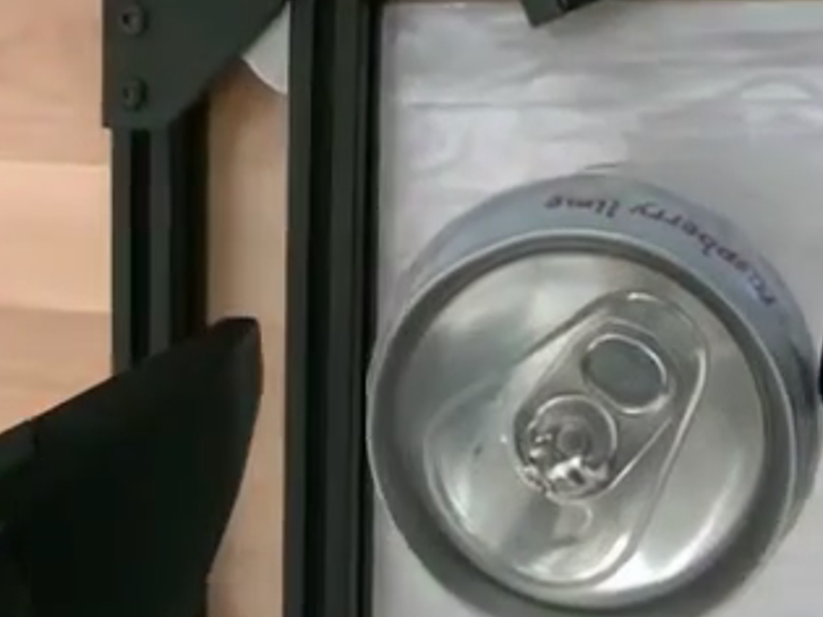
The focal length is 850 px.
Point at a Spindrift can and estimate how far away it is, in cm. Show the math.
Position in the image: (597, 422)
Endpoints: (395, 309), (797, 510)
Size in the image = √((797 - 395)² + (510 - 309)²) = 449 px
Physical size ≈ 6.0 cm
Depth = focal length × physical size / size in the image = 850 × 6.0 / 449 = 11.4 cm
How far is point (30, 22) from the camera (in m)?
0.268
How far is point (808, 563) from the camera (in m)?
0.220
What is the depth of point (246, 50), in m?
0.235
